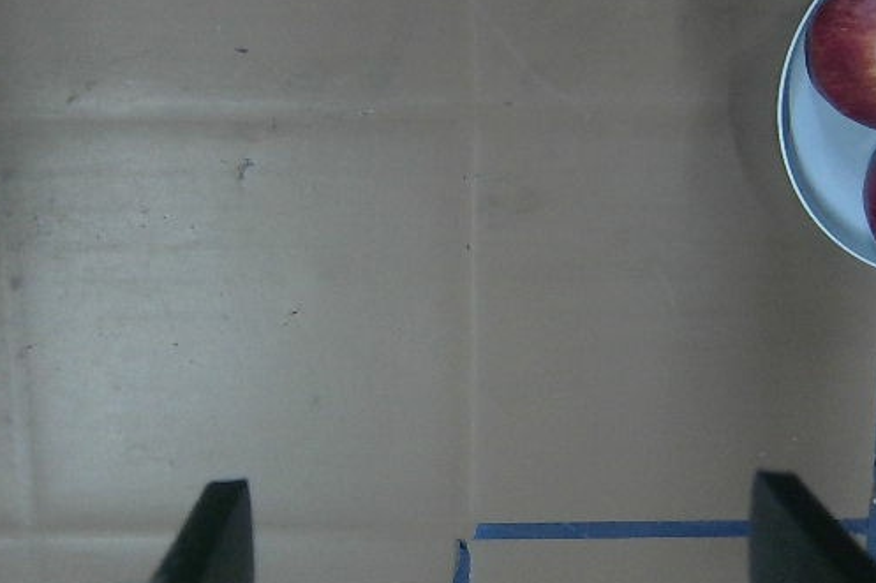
tool tip to the plate located at [804, 157] (centimeters) = 33.4
